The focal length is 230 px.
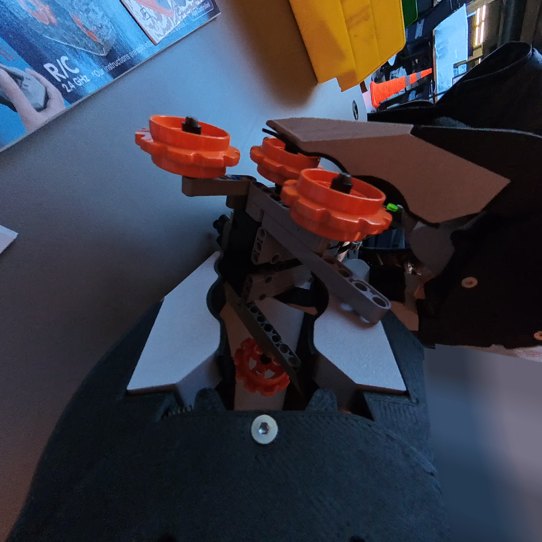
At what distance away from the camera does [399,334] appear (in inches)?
3.03

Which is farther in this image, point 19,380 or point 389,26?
point 389,26

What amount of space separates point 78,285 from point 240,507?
0.112 m

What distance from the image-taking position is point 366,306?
8.4cm

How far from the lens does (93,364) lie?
10.9 centimetres

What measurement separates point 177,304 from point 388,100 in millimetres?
4487

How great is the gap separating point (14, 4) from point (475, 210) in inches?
7.84

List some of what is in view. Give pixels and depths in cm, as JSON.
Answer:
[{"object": "grey table", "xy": [88, 234], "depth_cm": 10.9}]

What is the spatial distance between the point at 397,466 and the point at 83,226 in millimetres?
142

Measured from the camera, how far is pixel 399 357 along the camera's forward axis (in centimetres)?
6.9

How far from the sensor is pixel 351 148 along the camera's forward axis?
9.7 cm

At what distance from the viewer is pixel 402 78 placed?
2.916 m

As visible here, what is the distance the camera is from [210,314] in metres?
0.086

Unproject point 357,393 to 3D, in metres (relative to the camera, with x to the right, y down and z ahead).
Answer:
(0.023, 0.033, 0.062)

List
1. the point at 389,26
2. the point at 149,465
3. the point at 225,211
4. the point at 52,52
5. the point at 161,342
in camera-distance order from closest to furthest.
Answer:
the point at 149,465 < the point at 161,342 < the point at 52,52 < the point at 225,211 < the point at 389,26

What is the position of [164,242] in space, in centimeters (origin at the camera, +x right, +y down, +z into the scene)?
(-6.5, -1.7, 13.8)

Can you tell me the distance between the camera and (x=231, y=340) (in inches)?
7.06

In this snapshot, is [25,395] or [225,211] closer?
[25,395]
